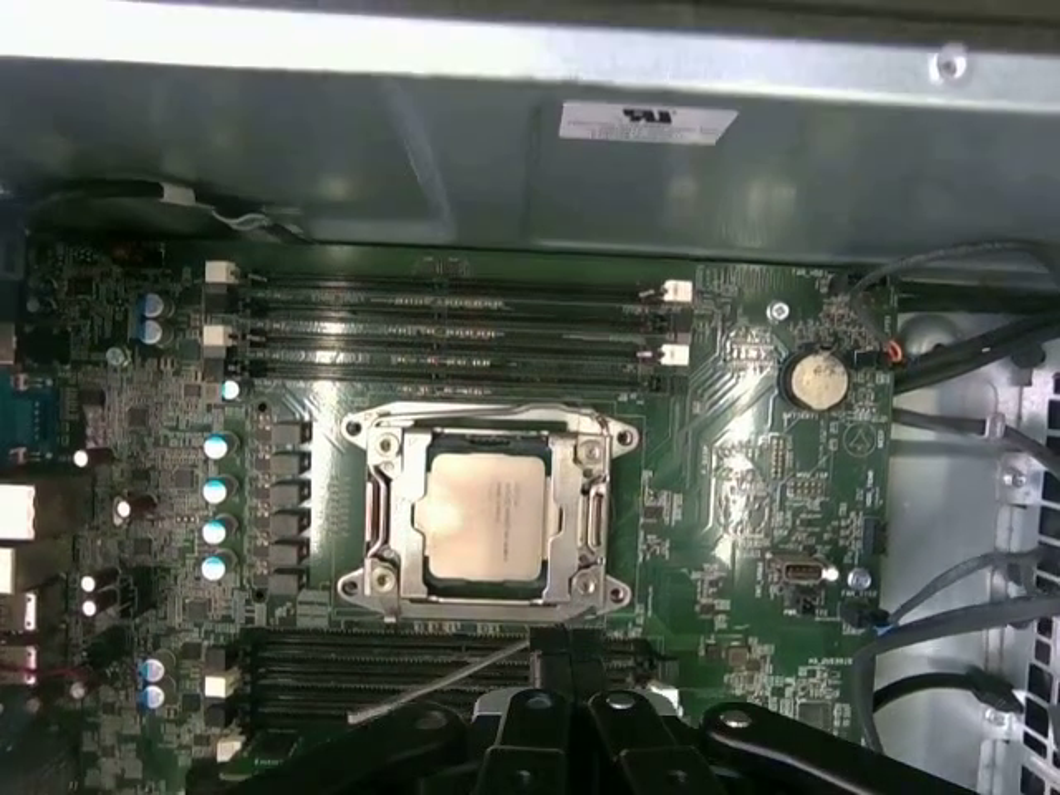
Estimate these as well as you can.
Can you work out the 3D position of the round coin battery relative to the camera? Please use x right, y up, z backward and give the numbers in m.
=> 0.100, 0.008, -0.229
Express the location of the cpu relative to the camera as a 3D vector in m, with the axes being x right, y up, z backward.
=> -0.016, -0.039, -0.225
